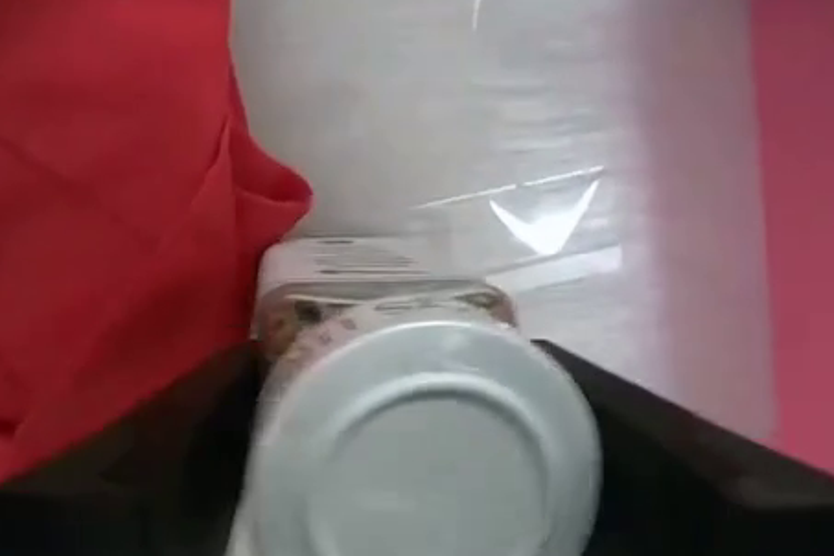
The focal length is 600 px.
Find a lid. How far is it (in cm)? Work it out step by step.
Pixel: (426, 464)
Endpoints: (254, 451), (597, 451)
Span in pixels = 597 - 254 = 343 px
Real span ≈ 4.2 cm
Distance = focal length × real span / span in pixels = 600 × 4.2 / 343 = 7.3 cm
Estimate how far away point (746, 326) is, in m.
0.196
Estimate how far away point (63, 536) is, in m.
0.043
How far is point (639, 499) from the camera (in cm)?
7.1
